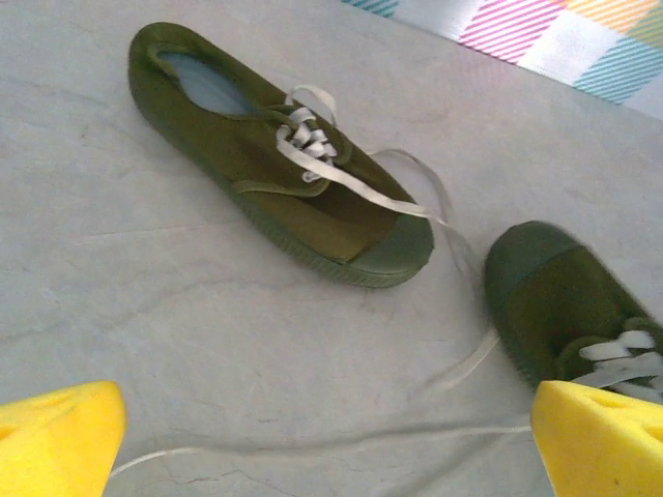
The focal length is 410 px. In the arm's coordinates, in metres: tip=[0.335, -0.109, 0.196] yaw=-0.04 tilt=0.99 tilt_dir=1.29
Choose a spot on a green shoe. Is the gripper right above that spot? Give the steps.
Green shoe: at (570, 323)
Spot straight below the gripper: (226, 442)
Error right in the image ≈ 0.222 m
Error up in the image ≈ 0.075 m
Image right, in the arm's axes = (cos(yaw), sin(yaw)) = (cos(-0.04), sin(-0.04)) = (0.999, -0.040)
Image up, in the arm's axes = (-sin(yaw), cos(yaw)) = (0.040, 0.999)
Move = error right * image right + error up * image up = 0.222 * (0.999, -0.040) + 0.075 * (0.040, 0.999) = (0.225, 0.066) m
Goal = tip + move = (0.335, -0.109) + (0.225, 0.066) = (0.560, -0.043) m
Distance to move = sqrt(0.225^2 + 0.066^2) = 0.234 m
Lined up (within 0.02 m)? 0.234 >= 0.02, so no
